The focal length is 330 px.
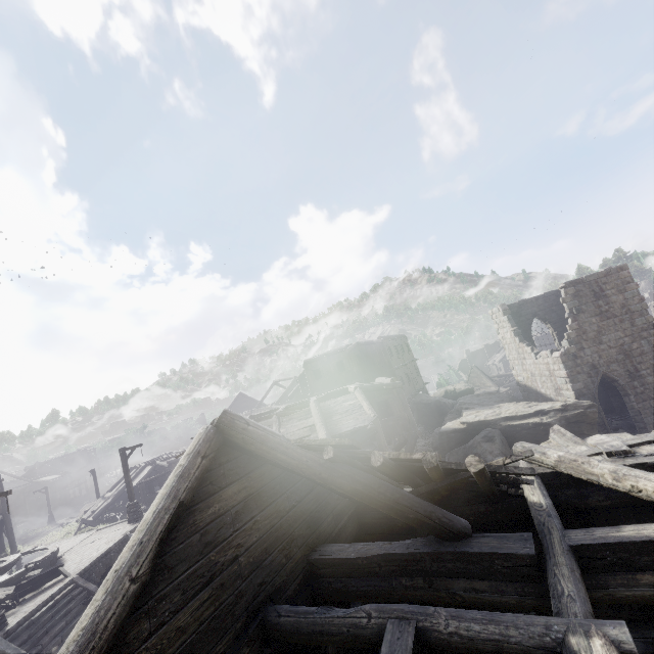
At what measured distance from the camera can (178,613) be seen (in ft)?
13.8

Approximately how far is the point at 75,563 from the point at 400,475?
2031 cm

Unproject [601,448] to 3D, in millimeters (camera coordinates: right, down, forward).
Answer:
(6080, 2683, 7246)

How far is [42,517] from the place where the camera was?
5316 centimetres

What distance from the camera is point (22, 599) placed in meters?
14.0

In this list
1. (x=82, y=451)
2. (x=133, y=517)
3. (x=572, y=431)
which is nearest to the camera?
(x=572, y=431)

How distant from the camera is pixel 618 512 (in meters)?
6.52

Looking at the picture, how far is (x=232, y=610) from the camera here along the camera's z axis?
484 cm

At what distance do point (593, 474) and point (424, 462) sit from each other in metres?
3.70

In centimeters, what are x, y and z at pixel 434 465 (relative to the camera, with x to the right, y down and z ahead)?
(153, 197, 464)

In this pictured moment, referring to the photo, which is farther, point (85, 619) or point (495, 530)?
point (495, 530)

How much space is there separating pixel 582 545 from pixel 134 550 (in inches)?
237

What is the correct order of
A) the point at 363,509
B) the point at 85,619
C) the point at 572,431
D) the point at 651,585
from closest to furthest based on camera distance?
the point at 85,619 < the point at 651,585 < the point at 363,509 < the point at 572,431

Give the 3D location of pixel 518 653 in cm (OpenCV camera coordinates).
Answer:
(207, 352, 353)

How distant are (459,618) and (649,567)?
276 centimetres

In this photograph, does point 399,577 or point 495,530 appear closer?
point 399,577

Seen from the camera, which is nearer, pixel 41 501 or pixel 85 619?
pixel 85 619

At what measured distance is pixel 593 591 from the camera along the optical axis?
14.9 ft

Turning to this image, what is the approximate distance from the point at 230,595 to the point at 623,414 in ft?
93.4

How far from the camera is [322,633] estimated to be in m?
4.58

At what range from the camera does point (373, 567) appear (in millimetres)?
5883

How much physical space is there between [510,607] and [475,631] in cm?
163

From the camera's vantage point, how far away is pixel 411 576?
5602mm
